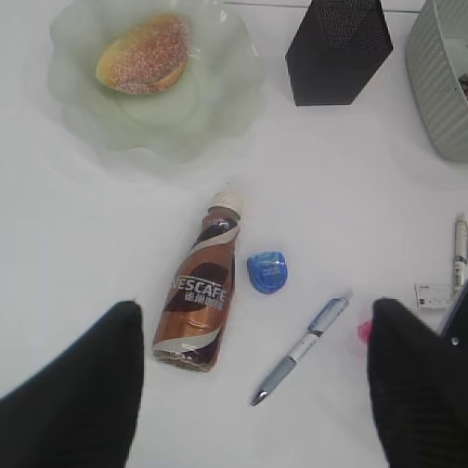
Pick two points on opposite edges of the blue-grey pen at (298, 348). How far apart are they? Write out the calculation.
True span ≈ 14.5 cm
Edges: (251, 404), (345, 294)
Span in the image = √((345 − 251)² + (404 − 294)²) = 145 px
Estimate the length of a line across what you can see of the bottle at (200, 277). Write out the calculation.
True span ≈ 5.2 cm
Edges: (177, 272), (233, 286)
Span in the image = √((233 − 177)² + (286 − 272)²) = 58 px
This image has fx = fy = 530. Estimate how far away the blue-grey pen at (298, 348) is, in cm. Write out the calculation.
Distance = focal length × true span / span in the image = 530 × 14.5 / 145 = 53.0 cm
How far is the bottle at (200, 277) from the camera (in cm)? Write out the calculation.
Distance = focal length × true span / span in the image = 530 × 5.2 / 58 = 47.5 cm
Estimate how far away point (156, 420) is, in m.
0.468
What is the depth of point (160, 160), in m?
0.558
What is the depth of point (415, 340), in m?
0.097
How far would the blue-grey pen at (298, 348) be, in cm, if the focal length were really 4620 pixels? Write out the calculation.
Distance = focal length × true span / span in the image = 4620 × 14.5 / 145 = 462.0 cm
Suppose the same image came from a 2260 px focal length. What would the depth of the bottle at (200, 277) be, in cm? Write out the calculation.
Distance = focal length × true span / span in the image = 2260 × 5.2 / 58 = 202.6 cm
